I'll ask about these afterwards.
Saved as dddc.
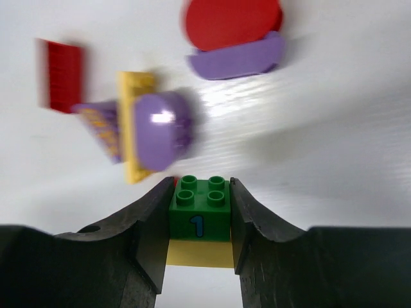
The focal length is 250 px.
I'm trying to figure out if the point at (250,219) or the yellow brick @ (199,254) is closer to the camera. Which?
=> The point at (250,219), by the look of it.
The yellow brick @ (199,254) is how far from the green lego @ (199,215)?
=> Somewhere around 2.4 cm.
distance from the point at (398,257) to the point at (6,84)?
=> It's about 39.3 cm.
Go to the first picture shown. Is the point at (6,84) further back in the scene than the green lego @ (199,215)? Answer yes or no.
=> yes
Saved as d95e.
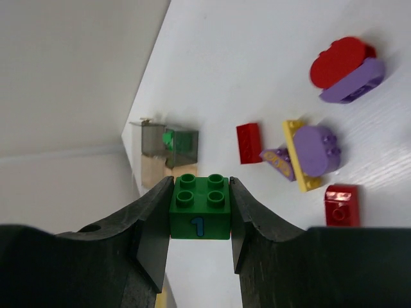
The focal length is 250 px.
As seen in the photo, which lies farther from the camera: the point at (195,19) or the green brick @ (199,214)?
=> The point at (195,19) is further away.
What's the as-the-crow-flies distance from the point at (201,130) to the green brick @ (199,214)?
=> The distance is about 41.3 cm.
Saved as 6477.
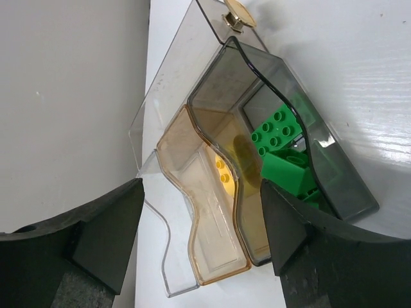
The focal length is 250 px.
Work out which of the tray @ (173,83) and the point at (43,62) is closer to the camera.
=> The tray @ (173,83) is nearer.
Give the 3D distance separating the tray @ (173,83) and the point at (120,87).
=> Approximately 23.1 cm.
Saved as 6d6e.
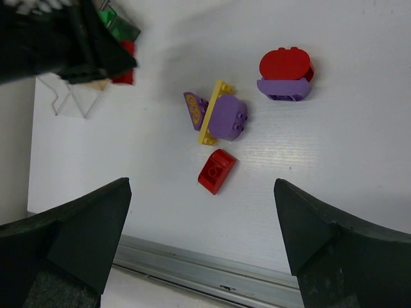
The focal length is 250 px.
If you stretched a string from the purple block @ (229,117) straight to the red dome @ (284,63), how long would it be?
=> 9.8 cm or so.
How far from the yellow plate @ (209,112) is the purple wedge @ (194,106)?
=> It's about 2.7 cm.
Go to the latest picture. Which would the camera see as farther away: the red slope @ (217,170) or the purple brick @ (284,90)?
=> I think the red slope.
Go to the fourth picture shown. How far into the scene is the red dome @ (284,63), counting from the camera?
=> The red dome @ (284,63) sits about 31.2 cm away.
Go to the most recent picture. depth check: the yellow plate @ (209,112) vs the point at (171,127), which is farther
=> The point at (171,127) is further away.
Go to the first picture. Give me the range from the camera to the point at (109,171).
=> That's 27.5 cm.
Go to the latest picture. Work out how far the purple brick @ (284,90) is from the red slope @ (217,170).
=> Straight line: 14.3 cm.
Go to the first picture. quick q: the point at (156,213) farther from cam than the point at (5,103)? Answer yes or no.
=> no
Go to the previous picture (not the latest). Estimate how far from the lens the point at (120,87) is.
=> I'd say 50.6 cm.
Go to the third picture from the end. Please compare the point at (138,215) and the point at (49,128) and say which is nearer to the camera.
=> Should be the point at (138,215).
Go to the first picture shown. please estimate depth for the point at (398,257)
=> The depth is 3.2 cm.
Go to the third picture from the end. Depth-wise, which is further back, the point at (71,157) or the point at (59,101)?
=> The point at (71,157), I'd say.
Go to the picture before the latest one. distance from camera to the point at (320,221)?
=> 8.4 cm or so.
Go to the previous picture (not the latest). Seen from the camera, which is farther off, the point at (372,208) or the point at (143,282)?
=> I think the point at (143,282).
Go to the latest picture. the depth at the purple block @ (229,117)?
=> Roughly 34.6 cm from the viewpoint.
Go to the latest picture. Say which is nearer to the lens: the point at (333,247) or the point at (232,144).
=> The point at (333,247) sits closer.
